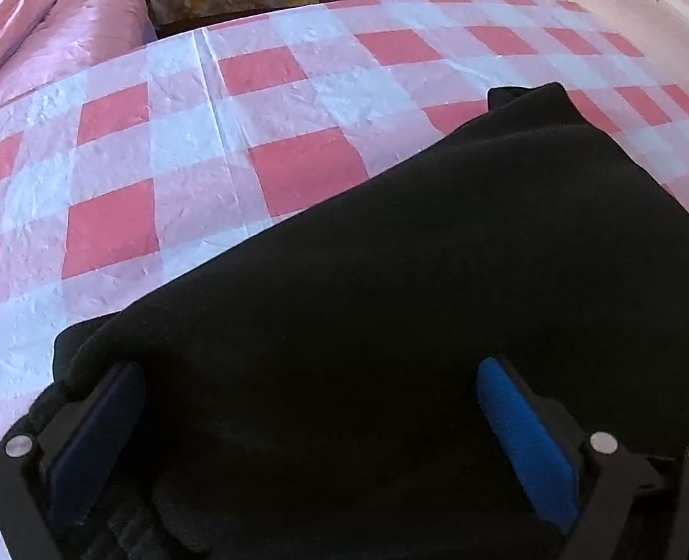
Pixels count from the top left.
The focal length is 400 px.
Estimate how far from the lens the pink-and-white checked bed sheet at (121, 185) is.
202mm
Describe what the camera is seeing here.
A piece of black fabric, which looks like a garment, lies on a cloth checked in pink, red and white. Two gripper fingers with blue pads reach in from the bottom of the view. Some shiny pink fabric shows in the top left corner.
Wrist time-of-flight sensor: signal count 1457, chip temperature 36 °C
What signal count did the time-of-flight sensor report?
1457 counts
Say which is nearer to the lens: the spot at pixel (168, 277) or the black pants at (446, 315).
the black pants at (446, 315)
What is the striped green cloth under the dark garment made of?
It isn't striped green; it's checked pink and white.
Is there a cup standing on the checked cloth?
No, there is no cup on the checked cloth.
